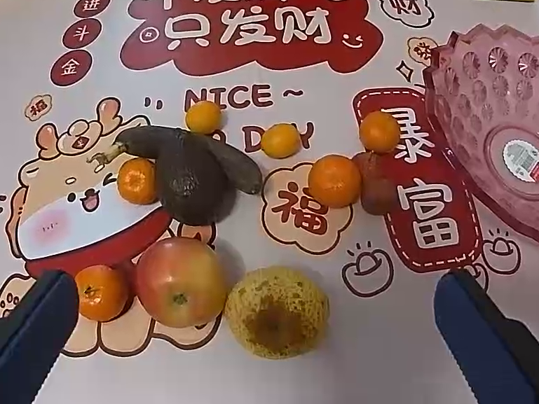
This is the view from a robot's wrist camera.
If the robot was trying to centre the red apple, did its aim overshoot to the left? no
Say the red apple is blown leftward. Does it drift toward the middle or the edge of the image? the edge
